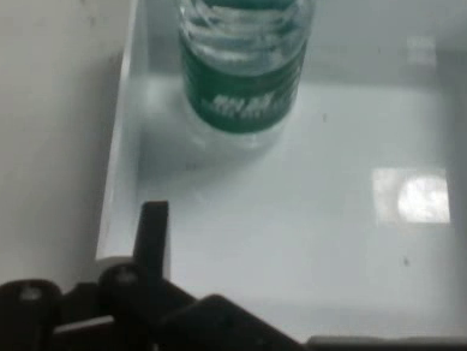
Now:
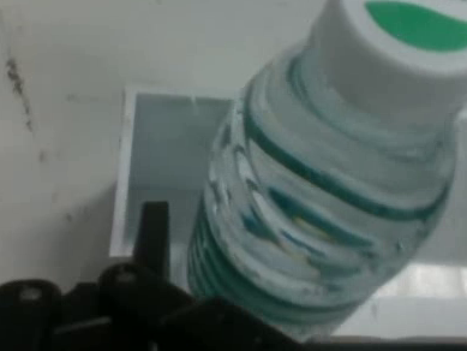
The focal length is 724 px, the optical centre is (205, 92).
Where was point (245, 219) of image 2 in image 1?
[194, 20]
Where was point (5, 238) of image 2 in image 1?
[68, 73]
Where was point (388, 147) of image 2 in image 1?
out of view
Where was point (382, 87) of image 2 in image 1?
out of view
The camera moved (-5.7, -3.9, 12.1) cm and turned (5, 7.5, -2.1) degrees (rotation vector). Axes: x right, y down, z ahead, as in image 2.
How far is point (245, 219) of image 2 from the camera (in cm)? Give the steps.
Same point in image 1: (194, 20)
Lens distortion: small
With the camera's turn undone = (194, 20) rotated by (-5, -7.5, 2.1) degrees = (100, 81)
Shift in x = 100 - 245 = -145 px
Pixels from centre = 100 - 205 = -105 px
Depth = (focal length · move right - pixels from centre · move ahead) / shift = (724 · (-5.7) - (-105) · 12.1) / (-145) = (-4126.8 - (-1270.5)) / (-145) = -2856.3 / (-145) = 19.7 cm
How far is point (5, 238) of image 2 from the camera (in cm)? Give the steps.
Same point in image 1: (68, 73)
Lens distortion: small
With the camera's turn undone = (68, 73) rotated by (-5, -7.5, 2.1) degrees = (-34, 130)
Shift in y = 130 - 238 = -108 px
Pixels from centre = 130 - 92 = 38 px
Depth = (focal length · move down - pixels from centre · move ahead) / shift = (724 · (-3.9) - 38 · 12.1) / (-108) = (-2823.6 - 459.8) / (-108) = -3283.4 / (-108) = 30.4 cm
